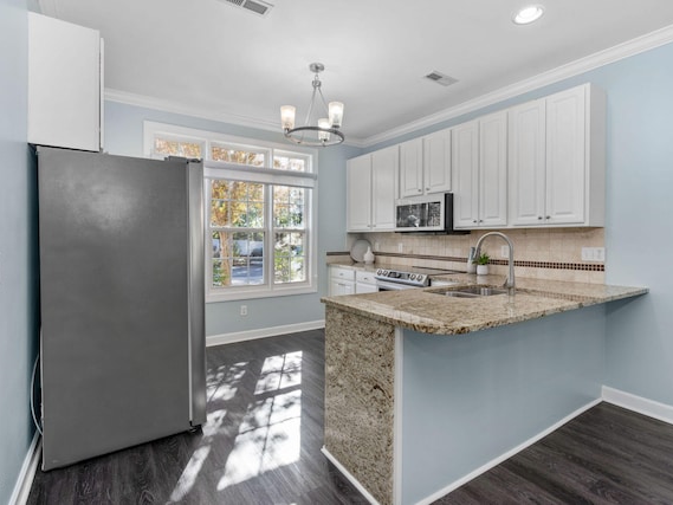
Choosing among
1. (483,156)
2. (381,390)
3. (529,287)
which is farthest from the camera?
(483,156)

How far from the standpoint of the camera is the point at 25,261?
6.28 feet

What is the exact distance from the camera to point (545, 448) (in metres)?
2.16

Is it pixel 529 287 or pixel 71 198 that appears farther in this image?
pixel 529 287

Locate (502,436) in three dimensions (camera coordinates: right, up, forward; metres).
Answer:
(0.93, -1.04, 2.03)

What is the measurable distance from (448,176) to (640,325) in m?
2.01

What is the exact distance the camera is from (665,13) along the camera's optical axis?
2.32 metres

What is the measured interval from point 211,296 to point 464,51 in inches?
137

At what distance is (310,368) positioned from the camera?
11.4ft

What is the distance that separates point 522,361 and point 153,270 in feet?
7.42

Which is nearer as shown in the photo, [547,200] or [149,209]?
[149,209]

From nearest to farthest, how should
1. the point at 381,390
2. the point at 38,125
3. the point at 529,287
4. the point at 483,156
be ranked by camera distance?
the point at 381,390 → the point at 38,125 → the point at 529,287 → the point at 483,156

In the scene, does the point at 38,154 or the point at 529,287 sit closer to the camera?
the point at 38,154

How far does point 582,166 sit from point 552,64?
98 centimetres

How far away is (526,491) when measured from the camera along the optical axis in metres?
1.80

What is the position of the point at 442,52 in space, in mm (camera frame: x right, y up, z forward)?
(835, 1564, 2838)

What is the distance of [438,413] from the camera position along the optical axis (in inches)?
67.7

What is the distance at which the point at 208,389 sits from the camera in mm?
3031

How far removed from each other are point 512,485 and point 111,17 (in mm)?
3697

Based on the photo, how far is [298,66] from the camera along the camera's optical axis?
3.08 meters

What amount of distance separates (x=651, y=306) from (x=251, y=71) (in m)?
3.66

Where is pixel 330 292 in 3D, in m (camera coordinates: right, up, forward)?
(-0.08, -0.57, 5.10)

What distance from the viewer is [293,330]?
15.7ft
